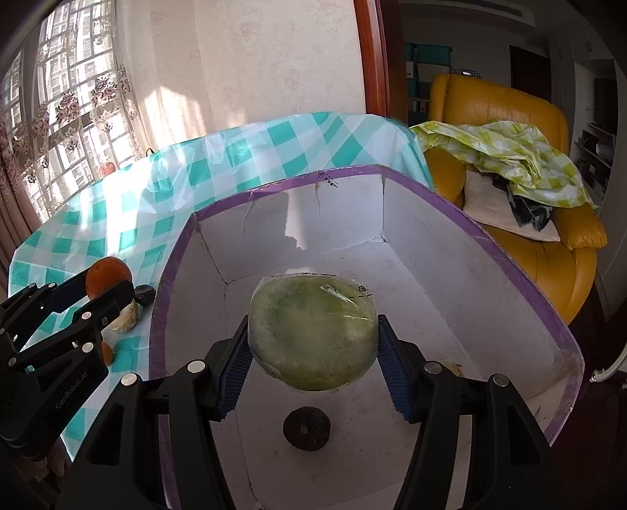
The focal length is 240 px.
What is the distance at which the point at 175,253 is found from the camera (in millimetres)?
200

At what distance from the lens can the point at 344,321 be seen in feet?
0.342

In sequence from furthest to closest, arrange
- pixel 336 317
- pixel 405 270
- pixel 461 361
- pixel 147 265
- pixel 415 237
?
pixel 147 265 > pixel 405 270 > pixel 415 237 > pixel 461 361 > pixel 336 317

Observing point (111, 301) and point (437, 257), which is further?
point (437, 257)

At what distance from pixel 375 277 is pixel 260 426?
21.7 cm

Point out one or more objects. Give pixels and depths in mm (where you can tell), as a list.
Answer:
- purple box [490, 235]: 157 mm
- yellow armchair [510, 114]
- dark round fruit [307, 428]: 159 mm

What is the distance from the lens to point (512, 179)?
63.1 centimetres

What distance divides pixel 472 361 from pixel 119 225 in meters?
0.756

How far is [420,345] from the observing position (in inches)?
8.75

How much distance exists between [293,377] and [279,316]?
28 mm

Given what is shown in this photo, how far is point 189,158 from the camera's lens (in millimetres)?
503

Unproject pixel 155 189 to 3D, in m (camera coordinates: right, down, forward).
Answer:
(-0.411, -0.182, 0.505)

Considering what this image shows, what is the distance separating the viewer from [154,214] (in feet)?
1.667

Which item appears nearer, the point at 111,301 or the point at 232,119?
the point at 111,301

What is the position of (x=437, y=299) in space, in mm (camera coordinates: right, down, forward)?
(139, 44, 247)

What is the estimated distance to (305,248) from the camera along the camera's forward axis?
33.0 centimetres

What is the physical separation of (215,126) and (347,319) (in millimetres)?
1236

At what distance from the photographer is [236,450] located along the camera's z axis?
157 mm
